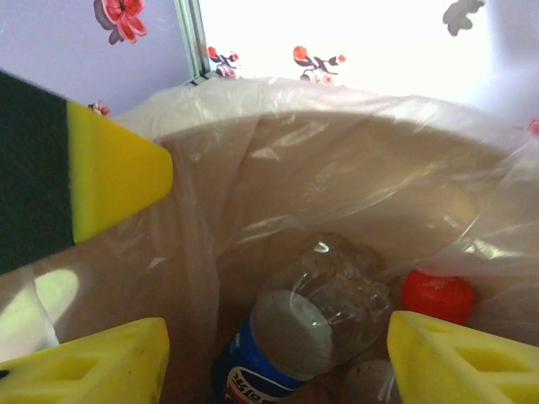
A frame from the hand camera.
Gripper needs clearance from the bin at (336, 160). Right or left?
left
in the photo, does the bin at (336, 160) have to go down or up to get to the blue-labelled bottle at (291, 341)?
down
